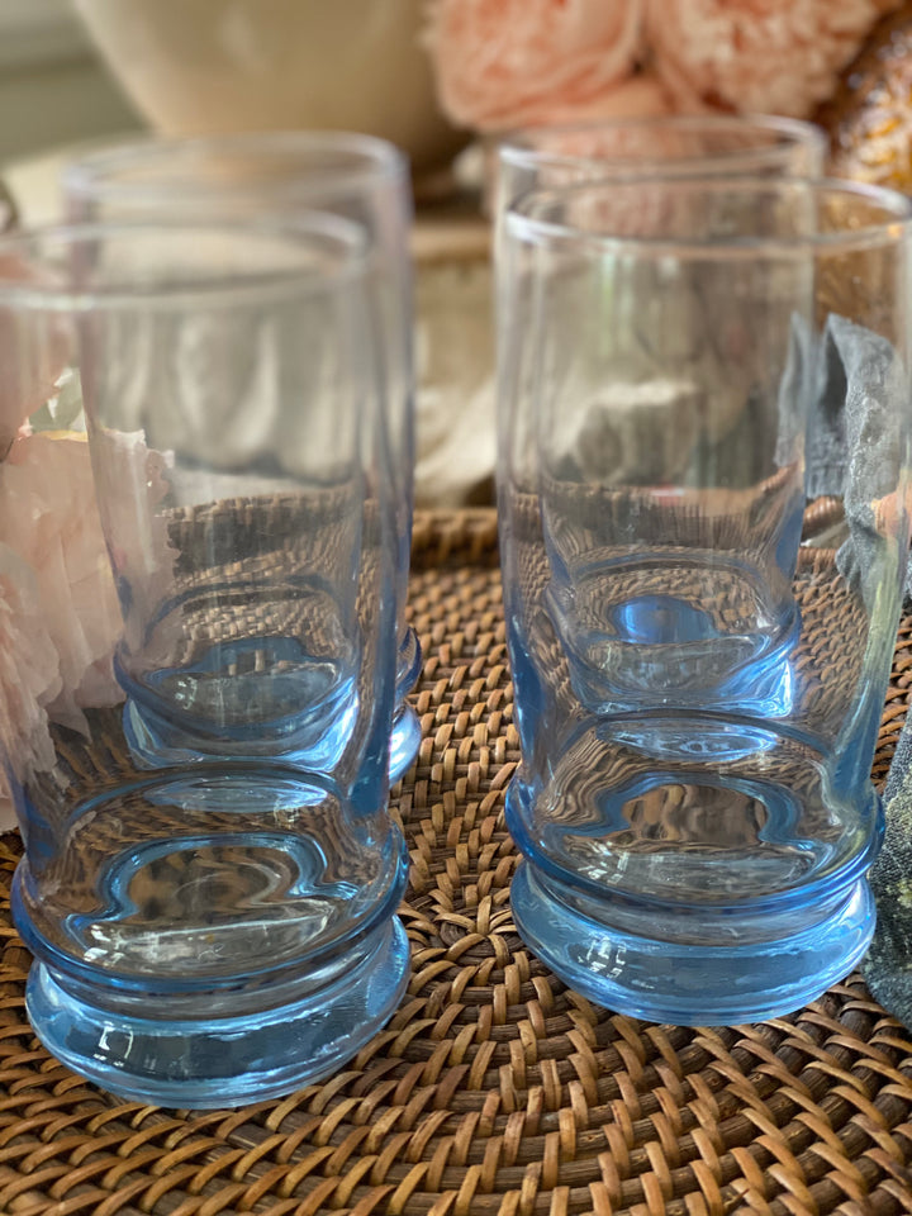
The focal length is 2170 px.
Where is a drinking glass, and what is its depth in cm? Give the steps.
Location: (290, 193)
Endpoints: (224, 137), (412, 760)
Span in pixels = sqrt((412 - 224)**2 + (760 - 137)**2) = 651 px
Physical span ~ 12.0 cm
Distance = focal length * physical span / span in pixels = 2170 * 12.0 / 651 = 40.0 cm
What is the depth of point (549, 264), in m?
0.368
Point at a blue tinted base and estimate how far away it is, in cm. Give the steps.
Location: (228, 1039)
Endpoints: (53, 1054), (392, 1012)
Span in pixels = sqrt((392 - 53)**2 + (1054 - 1012)**2) = 342 px
Physical span ~ 6.0 cm
Distance = focal length * physical span / span in pixels = 2170 * 6.0 / 342 = 38.1 cm
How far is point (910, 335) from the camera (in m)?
0.370
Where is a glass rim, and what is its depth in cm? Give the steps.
Location: (234, 143)
Endpoints: (62, 169), (404, 153)
Span in pixels = sqrt((404 - 62)**2 + (169 - 153)**2) = 342 px
Physical span ~ 6.6 cm
Distance = focal length * physical span / span in pixels = 2170 * 6.6 / 342 = 41.9 cm
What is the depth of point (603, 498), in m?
0.401
